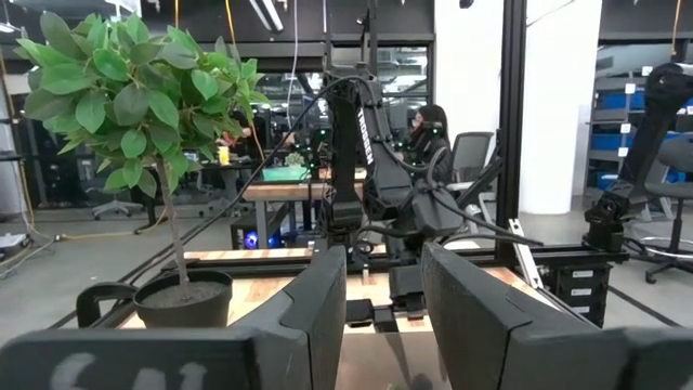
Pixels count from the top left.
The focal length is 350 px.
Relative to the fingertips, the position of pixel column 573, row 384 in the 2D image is lower.
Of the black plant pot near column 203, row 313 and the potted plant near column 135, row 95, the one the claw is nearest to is the potted plant.
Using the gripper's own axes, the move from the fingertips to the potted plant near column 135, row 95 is 21.1 cm to the left, 3.5 cm up and 24.0 cm forward.
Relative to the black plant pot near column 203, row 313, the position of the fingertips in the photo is higher.
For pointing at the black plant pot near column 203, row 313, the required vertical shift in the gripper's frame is down.
